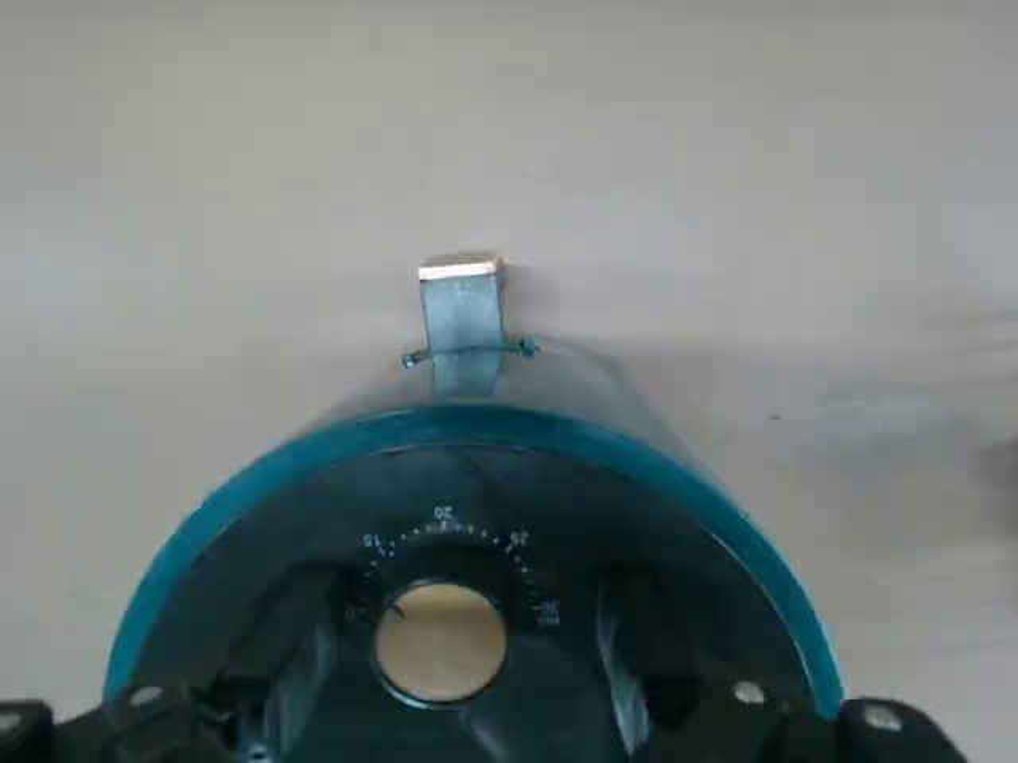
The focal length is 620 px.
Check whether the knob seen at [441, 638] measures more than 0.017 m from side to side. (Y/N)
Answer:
Y.
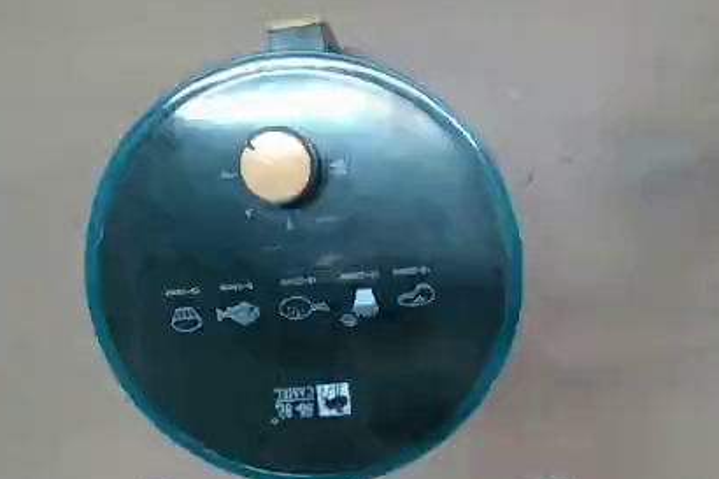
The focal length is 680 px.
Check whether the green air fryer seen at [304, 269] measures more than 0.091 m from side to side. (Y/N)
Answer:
Y.
